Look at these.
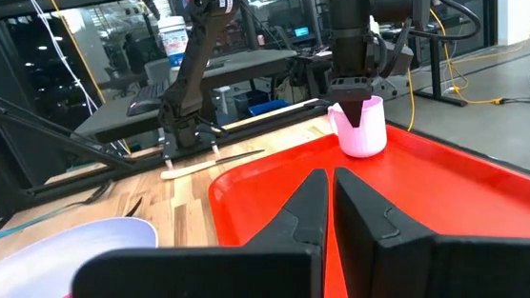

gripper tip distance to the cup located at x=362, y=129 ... 41.8 cm
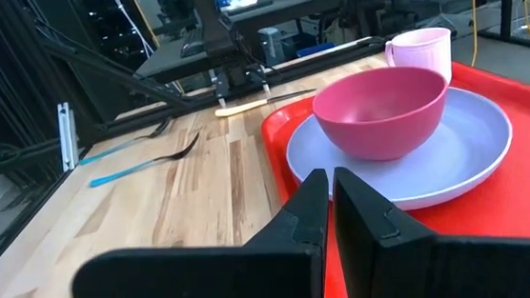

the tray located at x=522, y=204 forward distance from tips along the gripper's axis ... 13.6 cm
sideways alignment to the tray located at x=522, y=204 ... Right 18.8 cm
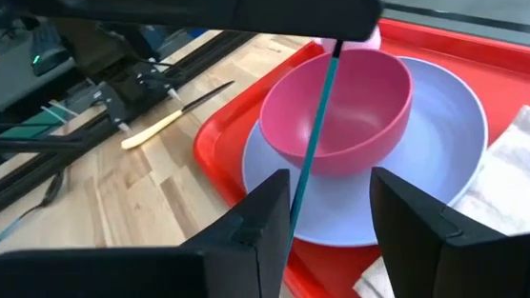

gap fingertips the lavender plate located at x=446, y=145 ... 23.8 cm
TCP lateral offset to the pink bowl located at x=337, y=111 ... Right 3.1 cm
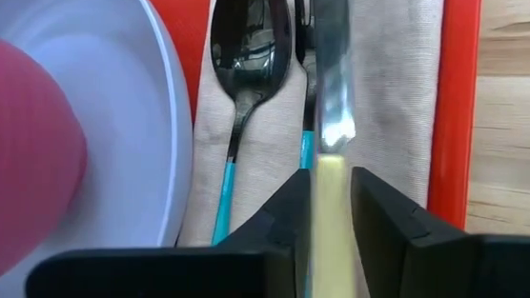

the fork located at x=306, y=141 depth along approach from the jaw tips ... 3.4 cm
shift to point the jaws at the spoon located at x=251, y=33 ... Left 3.3 cm / up 4.7 cm
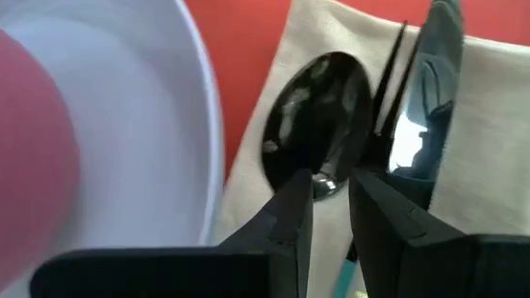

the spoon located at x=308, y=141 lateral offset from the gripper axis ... Left 0.7 cm
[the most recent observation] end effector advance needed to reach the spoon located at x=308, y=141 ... 1.6 cm
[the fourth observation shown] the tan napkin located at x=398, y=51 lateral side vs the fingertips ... Right
